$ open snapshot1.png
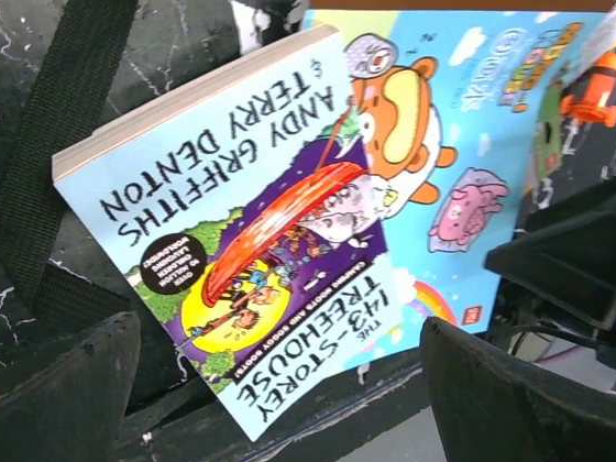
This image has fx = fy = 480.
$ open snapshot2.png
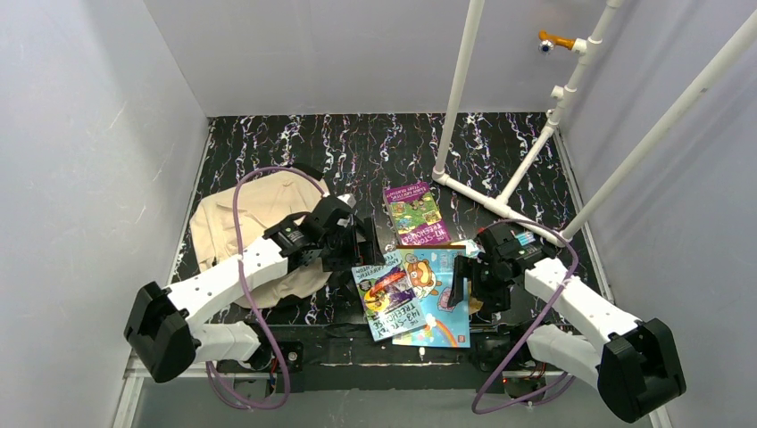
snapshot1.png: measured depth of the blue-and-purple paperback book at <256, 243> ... 0.24 meters.
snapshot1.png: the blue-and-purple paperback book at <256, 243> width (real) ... 0.13 meters.
